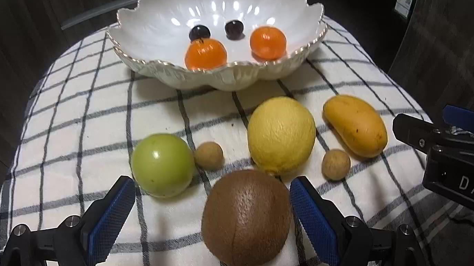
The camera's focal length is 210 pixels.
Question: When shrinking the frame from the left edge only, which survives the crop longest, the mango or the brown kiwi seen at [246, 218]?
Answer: the mango

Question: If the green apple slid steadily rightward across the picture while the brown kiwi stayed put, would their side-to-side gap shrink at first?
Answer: yes

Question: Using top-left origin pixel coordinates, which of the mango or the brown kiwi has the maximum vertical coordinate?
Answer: the brown kiwi

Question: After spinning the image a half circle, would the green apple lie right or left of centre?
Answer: right

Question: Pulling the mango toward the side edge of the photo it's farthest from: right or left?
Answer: left

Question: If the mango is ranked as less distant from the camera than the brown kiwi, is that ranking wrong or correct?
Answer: wrong

